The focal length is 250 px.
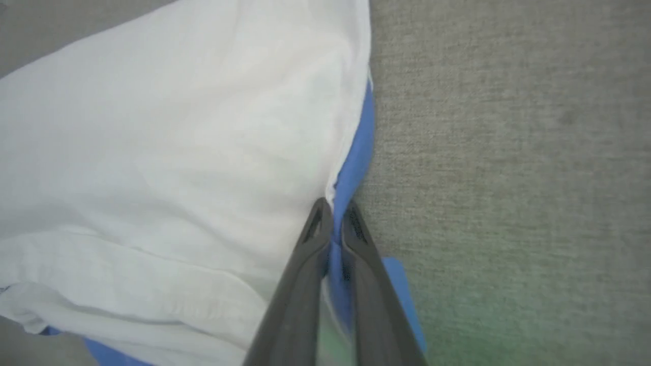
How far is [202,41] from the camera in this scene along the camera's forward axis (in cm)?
13.8

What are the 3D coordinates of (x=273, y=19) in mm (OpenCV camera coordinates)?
(-25, -79, 121)

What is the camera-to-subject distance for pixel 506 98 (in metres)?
0.087

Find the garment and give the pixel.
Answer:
(168,153)

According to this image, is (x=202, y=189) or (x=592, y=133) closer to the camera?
(x=592, y=133)

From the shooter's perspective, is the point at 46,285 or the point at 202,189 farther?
the point at 46,285

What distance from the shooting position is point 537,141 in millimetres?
82

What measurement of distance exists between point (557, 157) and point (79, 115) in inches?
10.30

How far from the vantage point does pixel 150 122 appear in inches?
5.60

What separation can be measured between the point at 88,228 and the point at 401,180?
190 mm

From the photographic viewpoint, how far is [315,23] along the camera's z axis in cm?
11.5

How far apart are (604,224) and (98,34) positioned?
0.296m

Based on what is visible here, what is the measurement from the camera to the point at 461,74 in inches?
3.68

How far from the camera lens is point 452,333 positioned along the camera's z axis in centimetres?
8.6

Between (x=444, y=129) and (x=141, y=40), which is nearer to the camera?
(x=444, y=129)

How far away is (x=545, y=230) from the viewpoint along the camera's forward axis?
0.257ft

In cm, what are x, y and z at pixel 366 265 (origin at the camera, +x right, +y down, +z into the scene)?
(1.2, 2.4, 7.1)

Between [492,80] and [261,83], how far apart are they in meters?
0.098
